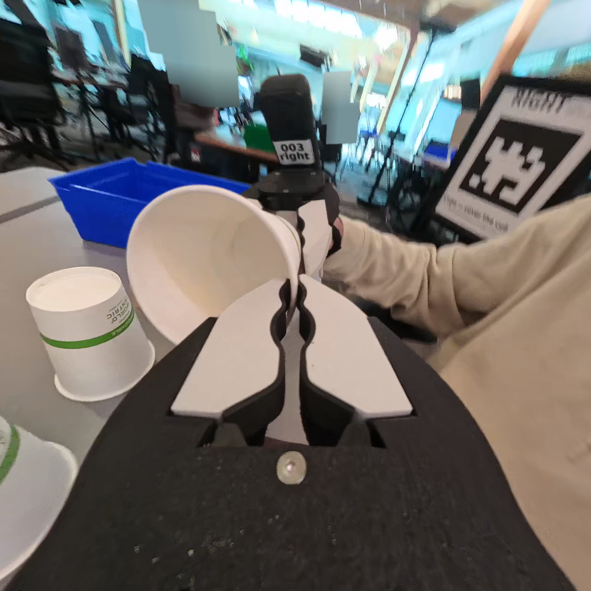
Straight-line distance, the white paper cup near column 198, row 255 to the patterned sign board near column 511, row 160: 0.675 m.
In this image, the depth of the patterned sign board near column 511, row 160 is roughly 0.514 m.
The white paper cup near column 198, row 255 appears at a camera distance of 0.150 m.
